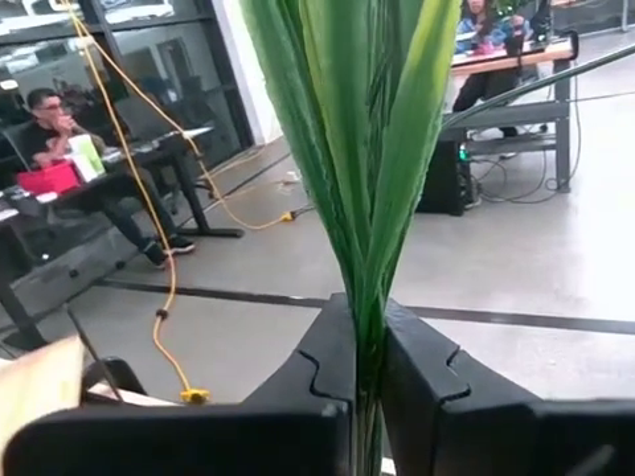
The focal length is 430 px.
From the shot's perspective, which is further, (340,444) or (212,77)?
(212,77)

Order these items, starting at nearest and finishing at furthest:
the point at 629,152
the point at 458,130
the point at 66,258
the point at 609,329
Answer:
the point at 609,329, the point at 458,130, the point at 629,152, the point at 66,258

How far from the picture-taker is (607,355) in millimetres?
1469

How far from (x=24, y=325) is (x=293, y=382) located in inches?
109.63

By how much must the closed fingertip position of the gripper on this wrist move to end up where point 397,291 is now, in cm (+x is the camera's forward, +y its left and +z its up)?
(197.3, -37.7, -24.2)

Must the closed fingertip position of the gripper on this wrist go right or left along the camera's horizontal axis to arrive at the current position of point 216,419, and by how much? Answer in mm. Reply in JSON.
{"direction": "left", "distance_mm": 22}

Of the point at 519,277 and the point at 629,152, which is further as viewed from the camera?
the point at 629,152

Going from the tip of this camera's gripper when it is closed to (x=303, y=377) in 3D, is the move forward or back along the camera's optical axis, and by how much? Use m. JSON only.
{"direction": "back", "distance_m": 0.044}

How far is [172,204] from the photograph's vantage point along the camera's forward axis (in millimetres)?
3633

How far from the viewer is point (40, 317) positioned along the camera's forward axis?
273.7 centimetres

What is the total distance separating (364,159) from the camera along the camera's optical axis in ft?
0.284

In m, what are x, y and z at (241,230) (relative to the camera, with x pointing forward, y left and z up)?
(3.171, 0.556, 0.054)

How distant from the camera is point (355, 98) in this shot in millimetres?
84

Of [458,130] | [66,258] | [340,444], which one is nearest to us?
[340,444]

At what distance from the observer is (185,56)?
14.405 ft

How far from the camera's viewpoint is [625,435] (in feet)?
0.114

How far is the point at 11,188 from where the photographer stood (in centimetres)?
222.9

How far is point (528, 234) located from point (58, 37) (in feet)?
12.323

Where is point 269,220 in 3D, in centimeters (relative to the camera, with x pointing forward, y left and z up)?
(324.1, 36.0, 13.5)

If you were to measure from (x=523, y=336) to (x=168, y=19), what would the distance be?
167.85 inches

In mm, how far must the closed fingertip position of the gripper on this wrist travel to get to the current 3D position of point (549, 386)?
1598

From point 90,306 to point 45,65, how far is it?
1.989 meters

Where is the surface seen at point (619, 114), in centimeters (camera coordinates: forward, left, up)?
(350.4, -254.7, 104.3)

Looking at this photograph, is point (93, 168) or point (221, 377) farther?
point (93, 168)

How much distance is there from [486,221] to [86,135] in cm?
227.5

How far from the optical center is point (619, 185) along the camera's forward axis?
2483 mm

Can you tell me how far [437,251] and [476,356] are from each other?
781 mm
